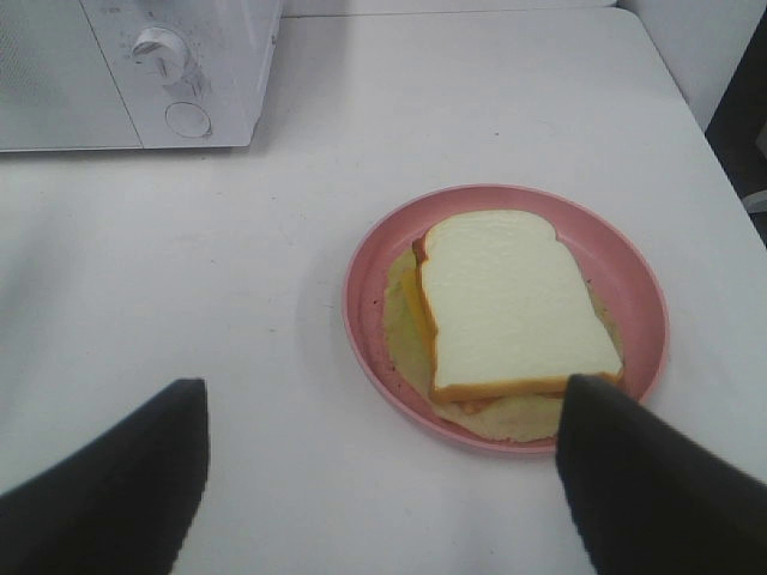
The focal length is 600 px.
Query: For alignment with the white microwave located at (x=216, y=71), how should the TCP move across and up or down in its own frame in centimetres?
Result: 12.0 left, 4.6 up
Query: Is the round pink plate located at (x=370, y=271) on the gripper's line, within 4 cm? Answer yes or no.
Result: no
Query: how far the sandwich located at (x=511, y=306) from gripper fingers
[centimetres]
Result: 25.3
